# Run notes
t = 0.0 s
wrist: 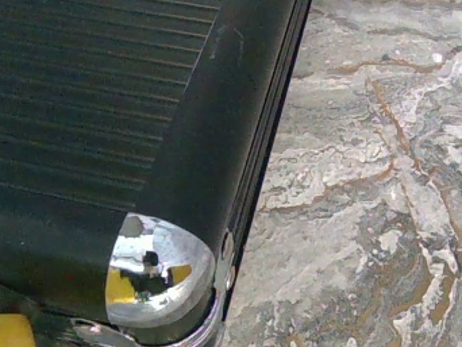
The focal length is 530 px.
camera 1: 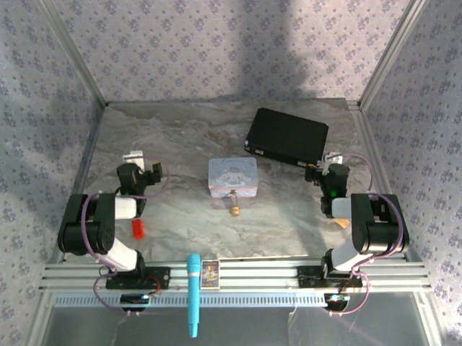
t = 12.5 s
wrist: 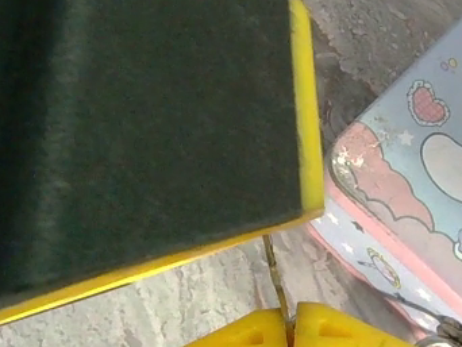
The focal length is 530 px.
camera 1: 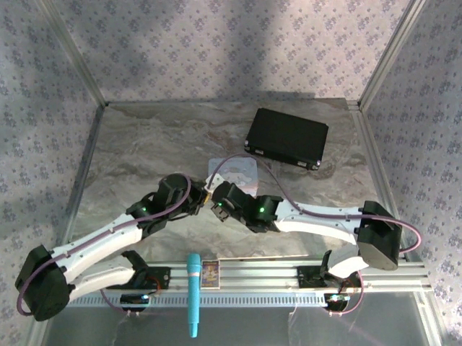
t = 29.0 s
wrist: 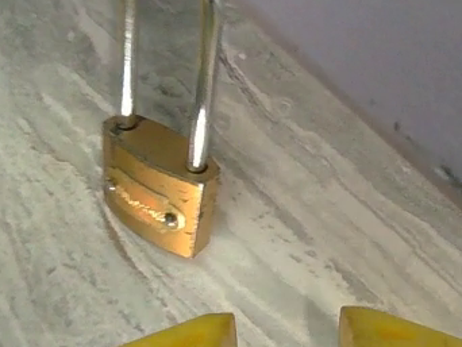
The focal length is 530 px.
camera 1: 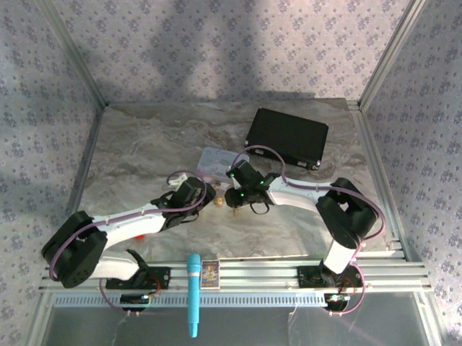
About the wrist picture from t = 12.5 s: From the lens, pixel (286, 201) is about 6.5cm away.
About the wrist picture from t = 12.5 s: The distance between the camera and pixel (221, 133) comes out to 6.0cm.
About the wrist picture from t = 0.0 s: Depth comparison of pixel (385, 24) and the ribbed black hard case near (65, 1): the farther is pixel (385, 24).
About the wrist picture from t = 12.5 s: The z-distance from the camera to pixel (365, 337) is 7.8cm.
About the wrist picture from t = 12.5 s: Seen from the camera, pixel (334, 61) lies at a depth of 28.8cm.
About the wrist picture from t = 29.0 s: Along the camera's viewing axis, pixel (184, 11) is 13.7cm out.
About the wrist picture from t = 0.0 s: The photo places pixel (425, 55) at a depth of 20.3cm.
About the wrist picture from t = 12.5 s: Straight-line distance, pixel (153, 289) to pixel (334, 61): 15.3cm.
